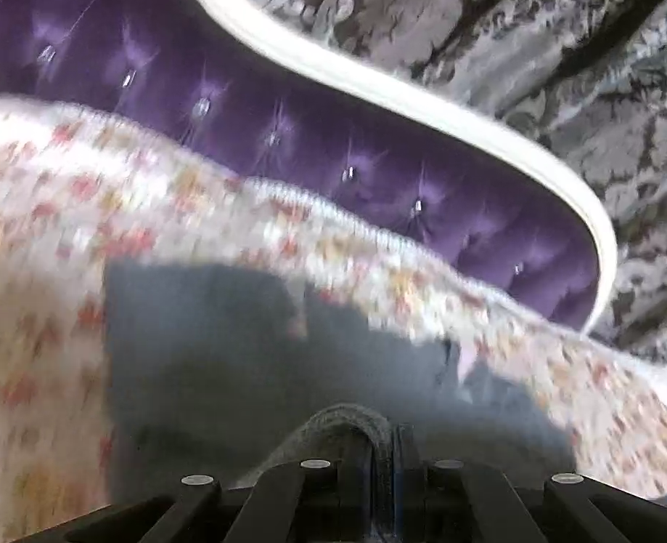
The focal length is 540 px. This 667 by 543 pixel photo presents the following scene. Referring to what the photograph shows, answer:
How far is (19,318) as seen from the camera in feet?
0.966

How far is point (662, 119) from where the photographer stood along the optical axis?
0.614m

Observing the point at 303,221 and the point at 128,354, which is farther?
the point at 303,221

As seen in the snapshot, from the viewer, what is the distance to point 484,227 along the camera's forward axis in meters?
0.672

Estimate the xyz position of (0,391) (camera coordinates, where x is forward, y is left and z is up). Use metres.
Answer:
(0.252, 0.185, -0.061)

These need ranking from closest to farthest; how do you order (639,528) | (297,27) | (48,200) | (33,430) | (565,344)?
(639,528)
(33,430)
(48,200)
(297,27)
(565,344)

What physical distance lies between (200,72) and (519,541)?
572mm

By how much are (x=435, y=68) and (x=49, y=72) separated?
1.433 ft

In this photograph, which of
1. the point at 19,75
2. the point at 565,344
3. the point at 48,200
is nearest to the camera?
the point at 48,200

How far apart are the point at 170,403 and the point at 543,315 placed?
61.3 cm

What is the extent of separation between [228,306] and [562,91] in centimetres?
46.2

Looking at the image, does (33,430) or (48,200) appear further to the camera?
(48,200)

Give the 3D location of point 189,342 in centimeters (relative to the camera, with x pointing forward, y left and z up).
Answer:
(35.2, 9.7, -4.6)

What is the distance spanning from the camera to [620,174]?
69.0 cm

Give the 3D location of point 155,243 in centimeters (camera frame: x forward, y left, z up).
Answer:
(42.6, 14.5, 2.4)

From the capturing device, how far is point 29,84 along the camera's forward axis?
48.5cm

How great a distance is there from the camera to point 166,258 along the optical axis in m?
0.420

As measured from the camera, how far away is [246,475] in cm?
29.5

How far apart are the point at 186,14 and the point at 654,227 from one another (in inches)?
28.46

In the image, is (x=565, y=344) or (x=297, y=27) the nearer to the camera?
(x=297, y=27)

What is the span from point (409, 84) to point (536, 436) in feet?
1.364

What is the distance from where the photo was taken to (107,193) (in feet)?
1.433

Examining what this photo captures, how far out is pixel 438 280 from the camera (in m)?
0.627
